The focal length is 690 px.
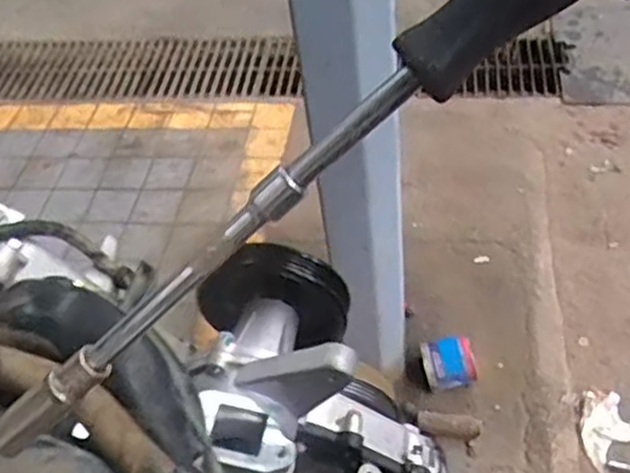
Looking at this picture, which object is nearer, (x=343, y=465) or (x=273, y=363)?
(x=273, y=363)

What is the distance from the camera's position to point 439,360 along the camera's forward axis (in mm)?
1644

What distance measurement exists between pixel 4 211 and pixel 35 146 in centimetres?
231.2

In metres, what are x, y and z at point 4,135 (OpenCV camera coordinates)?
(-1.188, -0.387, 2.687)

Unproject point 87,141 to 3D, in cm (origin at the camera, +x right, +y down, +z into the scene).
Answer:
(-84.0, -35.2, 258.7)

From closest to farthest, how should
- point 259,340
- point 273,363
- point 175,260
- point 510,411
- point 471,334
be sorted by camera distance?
point 273,363 < point 259,340 < point 510,411 < point 471,334 < point 175,260

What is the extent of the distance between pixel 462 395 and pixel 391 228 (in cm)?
44.4

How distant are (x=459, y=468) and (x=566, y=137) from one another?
1233mm

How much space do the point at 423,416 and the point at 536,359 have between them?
332 mm

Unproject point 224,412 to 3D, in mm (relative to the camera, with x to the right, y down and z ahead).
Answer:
(-52, 102, 400)

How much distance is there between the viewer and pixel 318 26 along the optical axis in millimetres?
1080

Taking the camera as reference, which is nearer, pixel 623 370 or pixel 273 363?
pixel 273 363

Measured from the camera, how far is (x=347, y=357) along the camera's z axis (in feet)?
1.255

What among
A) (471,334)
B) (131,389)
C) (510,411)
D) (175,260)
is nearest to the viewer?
(131,389)

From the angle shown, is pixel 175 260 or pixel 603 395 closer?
pixel 603 395

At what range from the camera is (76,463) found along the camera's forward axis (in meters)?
0.279

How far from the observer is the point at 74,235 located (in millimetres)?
467

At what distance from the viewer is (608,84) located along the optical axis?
239.7 cm

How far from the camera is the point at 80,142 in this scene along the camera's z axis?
2584 mm

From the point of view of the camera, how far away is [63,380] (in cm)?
22.7

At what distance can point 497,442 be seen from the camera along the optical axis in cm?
158.7

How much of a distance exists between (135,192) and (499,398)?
1433 millimetres

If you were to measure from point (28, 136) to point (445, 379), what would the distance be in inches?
72.87
